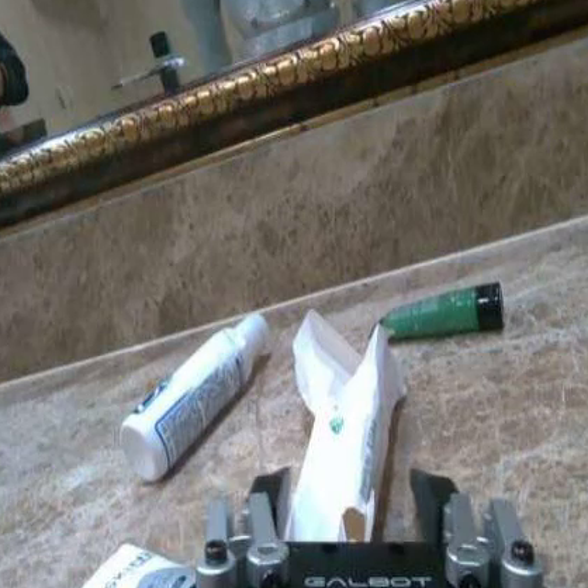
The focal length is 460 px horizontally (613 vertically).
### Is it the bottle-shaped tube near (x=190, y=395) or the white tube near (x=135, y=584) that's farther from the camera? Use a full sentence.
Of the two, the bottle-shaped tube near (x=190, y=395) and the white tube near (x=135, y=584), the farther is the bottle-shaped tube.

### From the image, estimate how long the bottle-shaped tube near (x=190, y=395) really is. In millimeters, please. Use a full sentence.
The longest side of the bottle-shaped tube near (x=190, y=395) is approximately 141 mm.

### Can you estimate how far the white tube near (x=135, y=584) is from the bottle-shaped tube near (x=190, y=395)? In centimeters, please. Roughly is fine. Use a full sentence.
The Euclidean distance from the bottle-shaped tube near (x=190, y=395) to the white tube near (x=135, y=584) measures 12 cm.

